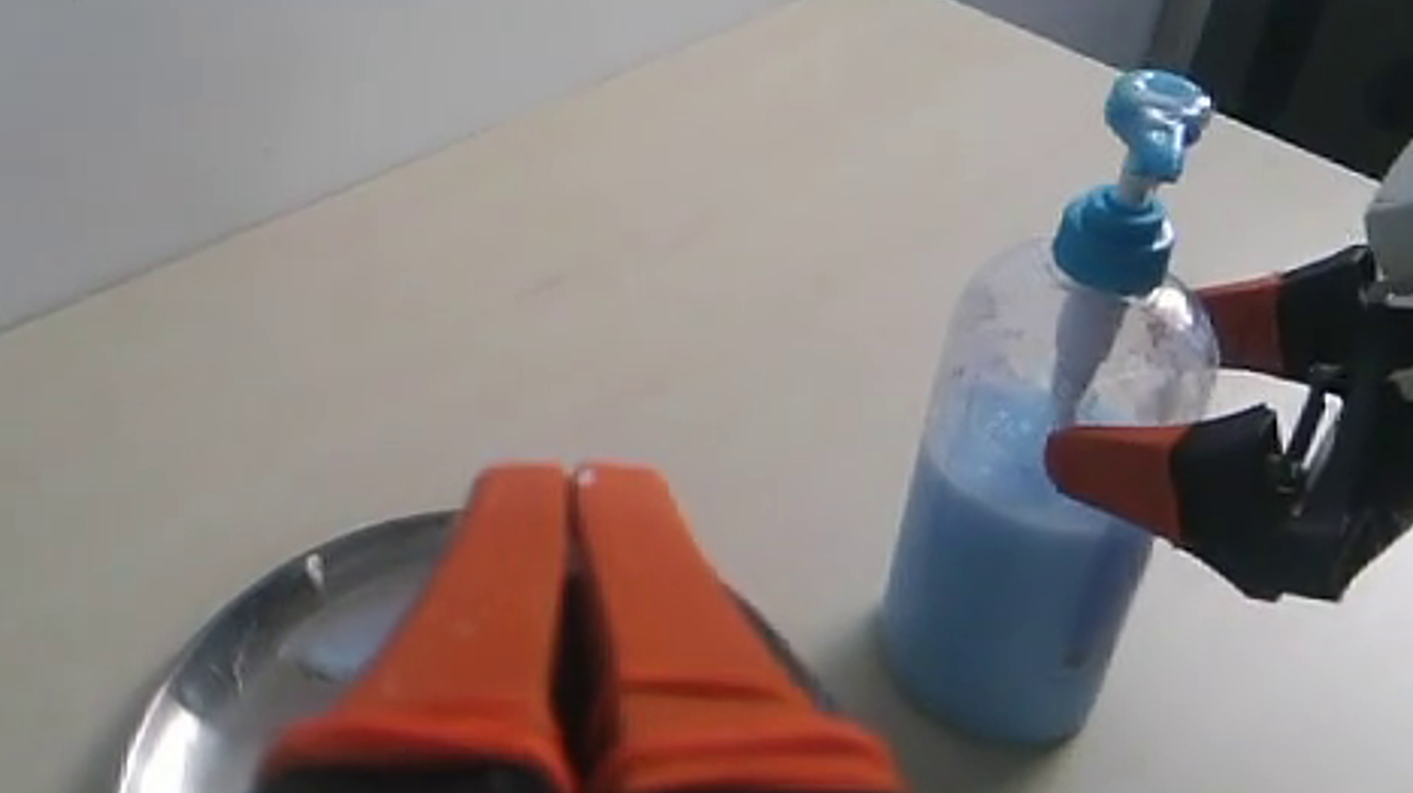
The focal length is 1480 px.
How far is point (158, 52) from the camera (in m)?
0.726
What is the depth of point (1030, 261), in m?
0.510
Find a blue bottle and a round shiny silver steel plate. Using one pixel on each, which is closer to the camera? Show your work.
Blue bottle: at (1012, 582), depth ≈ 52.0 cm
Round shiny silver steel plate: at (273, 661), depth ≈ 57.6 cm
Depths: 52.0 < 57.6
Answer: blue bottle
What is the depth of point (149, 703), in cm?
56.1
